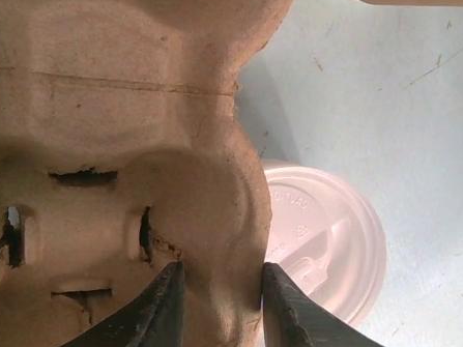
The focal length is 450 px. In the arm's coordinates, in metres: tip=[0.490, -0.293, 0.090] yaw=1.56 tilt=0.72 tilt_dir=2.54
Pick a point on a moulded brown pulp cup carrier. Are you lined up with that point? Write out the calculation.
Moulded brown pulp cup carrier: at (70, 176)
Going straight down, the gripper lands at: (222, 270)
Error right in the picture ≈ -0.043 m
Error up in the picture ≈ 0.034 m
Picture right, in the arm's axes = (cos(yaw), sin(yaw)) = (cos(1.56), sin(1.56)) = (0.011, 1.000)
Picture up, in the arm's axes = (-sin(yaw), cos(yaw)) = (-1.000, 0.011)
Move = error right × picture right + error up × picture up = -0.043 × (0.011, 1.000) + 0.034 × (-1.000, 0.011) = (-0.034, -0.043) m
New position = tip + move = (0.490, -0.293) + (-0.034, -0.043) = (0.456, -0.336) m
Length of the move = √((-0.034)² + (-0.043)²) = 0.055 m
Lined up (within 0.02 m)? 0.055 ≥ 0.02, so no
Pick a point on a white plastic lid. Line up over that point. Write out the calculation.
White plastic lid: at (326, 243)
Going straight down, the gripper lands at: (222, 270)
Error right in the picture ≈ 0.072 m
Error up in the picture ≈ -0.014 m (measured parallel to the ground, though from here the point appears above the landing spot)
Picture right, in the arm's axes = (cos(yaw), sin(yaw)) = (cos(1.56), sin(1.56)) = (0.011, 1.000)
Picture up, in the arm's axes = (-sin(yaw), cos(yaw)) = (-1.000, 0.011)
Move = error right × picture right + error up × picture up = 0.072 × (0.011, 1.000) + (-0.014) × (-1.000, 0.011) = (0.015, 0.072) m
New position = tip + move = (0.490, -0.293) + (0.015, 0.072) = (0.505, -0.221) m
Length of the move = √(0.015² + 0.072²) = 0.074 m
Already lined up (within 0.02 m)? 0.074 ≥ 0.02, so no
